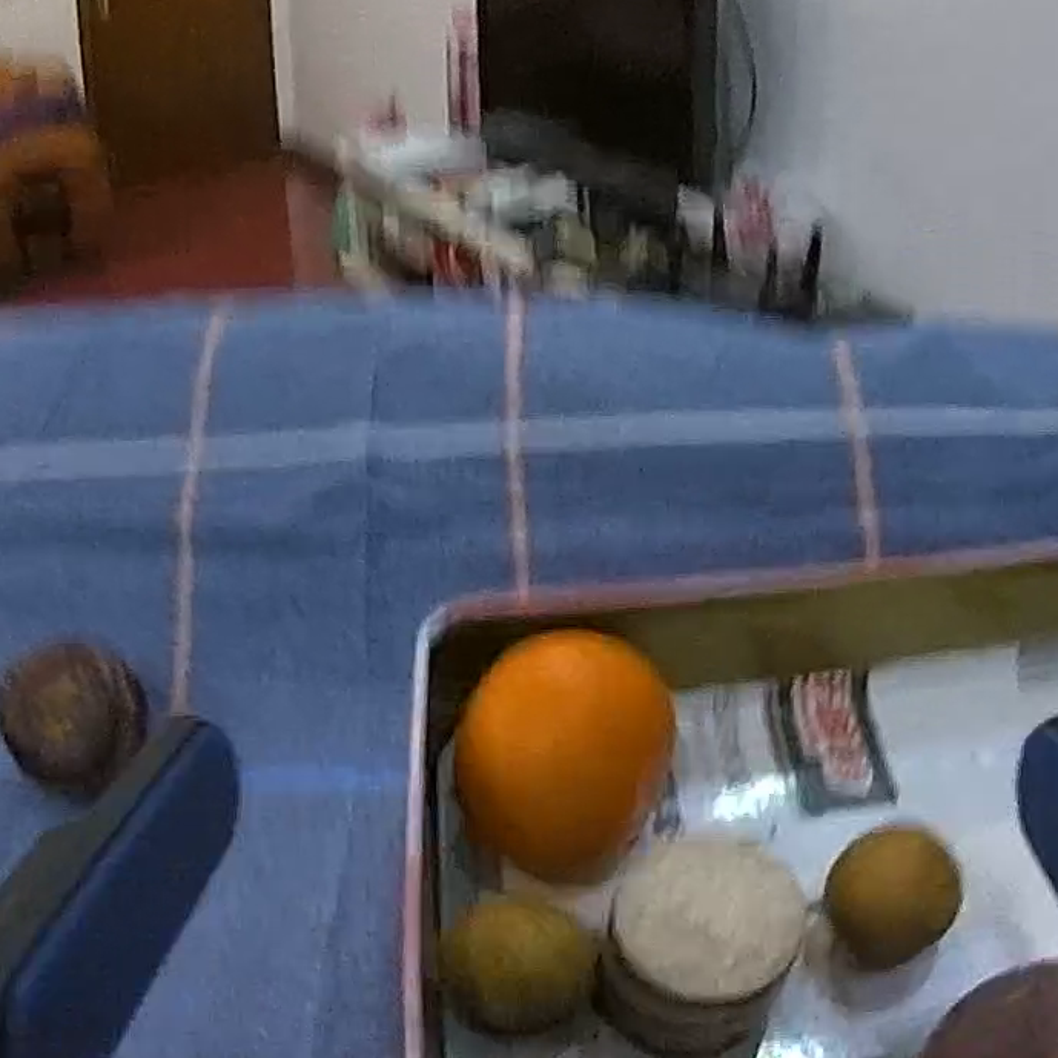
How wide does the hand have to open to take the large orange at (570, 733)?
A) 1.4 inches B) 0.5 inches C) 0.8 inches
A
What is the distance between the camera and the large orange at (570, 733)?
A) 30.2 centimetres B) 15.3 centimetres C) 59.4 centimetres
B
